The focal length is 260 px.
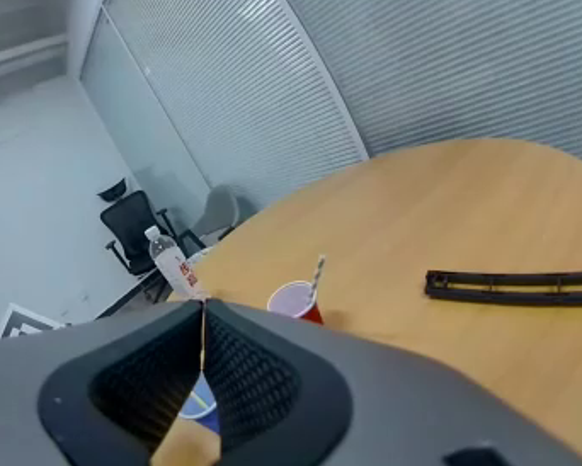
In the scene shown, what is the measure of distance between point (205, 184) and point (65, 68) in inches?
87.56

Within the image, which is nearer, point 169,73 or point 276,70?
point 276,70

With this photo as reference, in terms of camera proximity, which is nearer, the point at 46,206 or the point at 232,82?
the point at 232,82

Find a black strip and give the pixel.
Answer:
(526, 284)

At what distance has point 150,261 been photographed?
6.828 ft

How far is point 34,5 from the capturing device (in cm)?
106.9

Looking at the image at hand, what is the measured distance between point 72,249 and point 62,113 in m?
1.467

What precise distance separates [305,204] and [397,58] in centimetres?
59.7

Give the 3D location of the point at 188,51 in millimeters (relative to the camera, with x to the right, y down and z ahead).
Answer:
(-505, -968, 1073)

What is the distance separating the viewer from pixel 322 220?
718 millimetres

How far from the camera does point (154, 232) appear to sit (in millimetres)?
501

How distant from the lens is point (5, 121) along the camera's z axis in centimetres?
132.0

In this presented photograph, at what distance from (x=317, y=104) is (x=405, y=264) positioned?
81.4 cm

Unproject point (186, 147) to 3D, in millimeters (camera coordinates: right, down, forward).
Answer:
(-702, -582, 1584)

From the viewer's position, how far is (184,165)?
171.5 cm

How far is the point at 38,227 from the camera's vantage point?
1.703 m

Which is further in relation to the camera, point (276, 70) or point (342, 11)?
point (276, 70)

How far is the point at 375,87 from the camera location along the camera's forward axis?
0.872m
